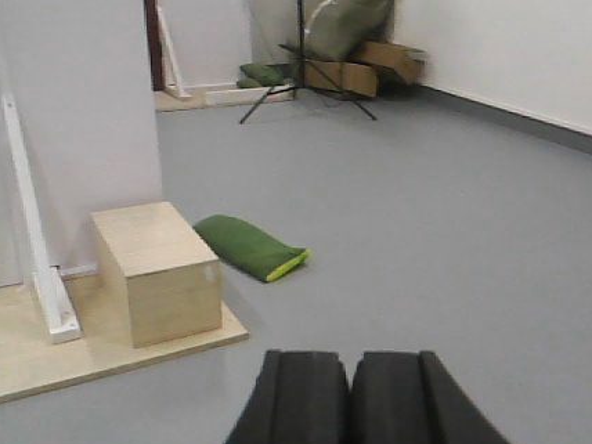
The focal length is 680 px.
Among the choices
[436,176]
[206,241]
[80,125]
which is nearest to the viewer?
[80,125]

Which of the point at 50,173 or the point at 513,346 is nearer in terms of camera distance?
the point at 513,346

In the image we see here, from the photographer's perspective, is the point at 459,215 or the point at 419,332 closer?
the point at 419,332

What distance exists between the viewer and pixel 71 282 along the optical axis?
209.8 cm

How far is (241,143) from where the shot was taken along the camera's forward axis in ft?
11.748

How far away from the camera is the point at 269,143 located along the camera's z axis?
3570 mm

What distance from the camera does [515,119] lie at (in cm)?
370.0

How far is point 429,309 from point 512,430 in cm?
53.6

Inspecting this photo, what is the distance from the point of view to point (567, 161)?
321.1 cm

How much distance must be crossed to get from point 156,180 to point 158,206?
9.2cm

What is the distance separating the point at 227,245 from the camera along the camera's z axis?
7.323ft

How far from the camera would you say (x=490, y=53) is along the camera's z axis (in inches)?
149.56

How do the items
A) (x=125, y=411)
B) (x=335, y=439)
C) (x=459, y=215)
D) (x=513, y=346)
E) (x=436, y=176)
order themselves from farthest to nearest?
(x=436, y=176) → (x=459, y=215) → (x=513, y=346) → (x=125, y=411) → (x=335, y=439)

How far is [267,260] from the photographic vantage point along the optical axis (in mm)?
2125

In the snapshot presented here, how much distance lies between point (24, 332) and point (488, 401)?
3.842 ft

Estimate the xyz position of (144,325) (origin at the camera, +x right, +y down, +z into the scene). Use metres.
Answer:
(-0.369, 0.254, 1.723)

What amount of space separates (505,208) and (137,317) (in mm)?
1563

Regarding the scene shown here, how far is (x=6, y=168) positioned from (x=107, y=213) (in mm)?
291

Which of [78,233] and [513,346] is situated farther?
[78,233]

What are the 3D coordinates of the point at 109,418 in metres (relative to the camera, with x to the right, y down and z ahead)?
(-0.399, 0.425, 1.530)

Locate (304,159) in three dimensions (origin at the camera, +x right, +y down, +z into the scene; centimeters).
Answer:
(4.2, -30.0, 329.2)

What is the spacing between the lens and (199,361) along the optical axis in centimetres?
171.4

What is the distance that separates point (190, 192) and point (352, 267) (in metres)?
0.974
